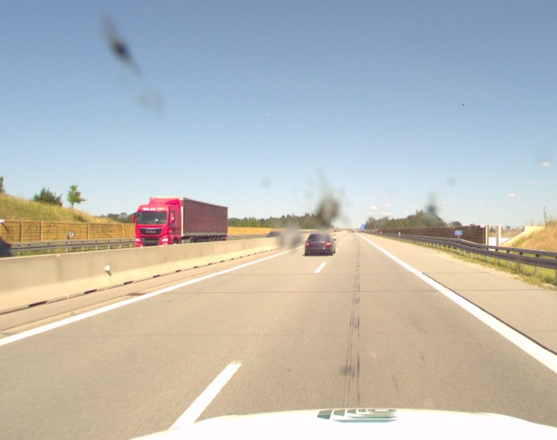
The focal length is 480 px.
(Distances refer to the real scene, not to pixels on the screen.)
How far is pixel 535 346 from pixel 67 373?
5.46 m

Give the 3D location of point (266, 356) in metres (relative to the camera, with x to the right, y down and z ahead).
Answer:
(-0.09, 1.58, 5.70)

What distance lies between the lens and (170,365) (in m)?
5.69

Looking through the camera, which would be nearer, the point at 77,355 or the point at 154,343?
the point at 77,355

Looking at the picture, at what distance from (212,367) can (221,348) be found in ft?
2.91

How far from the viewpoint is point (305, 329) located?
7.30m

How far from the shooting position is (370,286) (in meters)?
12.6

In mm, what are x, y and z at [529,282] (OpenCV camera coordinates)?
(6986, 1713, 12436)

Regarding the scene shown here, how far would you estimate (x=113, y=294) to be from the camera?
12.6 metres

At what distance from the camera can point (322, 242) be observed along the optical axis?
2689cm

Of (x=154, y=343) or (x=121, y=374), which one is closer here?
(x=121, y=374)

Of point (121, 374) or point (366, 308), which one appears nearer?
point (121, 374)

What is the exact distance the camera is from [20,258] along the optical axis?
10587mm

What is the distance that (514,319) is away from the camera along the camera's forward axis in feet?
24.5

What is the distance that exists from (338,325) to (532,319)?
3.22m

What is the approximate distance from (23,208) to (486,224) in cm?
4010

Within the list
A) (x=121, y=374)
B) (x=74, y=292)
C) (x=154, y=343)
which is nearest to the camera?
(x=121, y=374)

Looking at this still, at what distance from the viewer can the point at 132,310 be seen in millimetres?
9931

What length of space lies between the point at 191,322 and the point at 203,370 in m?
2.88

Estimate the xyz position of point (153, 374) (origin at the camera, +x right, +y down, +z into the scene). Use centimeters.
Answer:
(-129, 164, 542)

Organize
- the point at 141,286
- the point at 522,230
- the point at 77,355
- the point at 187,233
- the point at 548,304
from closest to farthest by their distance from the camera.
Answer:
the point at 77,355, the point at 548,304, the point at 141,286, the point at 522,230, the point at 187,233

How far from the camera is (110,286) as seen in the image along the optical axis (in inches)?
537

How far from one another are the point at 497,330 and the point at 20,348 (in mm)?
6562
